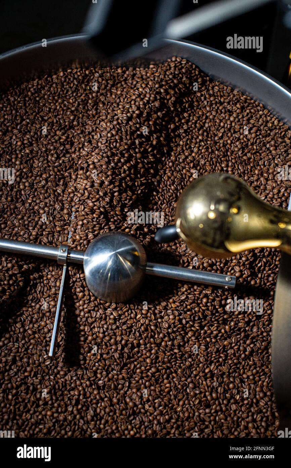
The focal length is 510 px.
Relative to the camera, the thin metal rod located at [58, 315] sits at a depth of 704 mm.
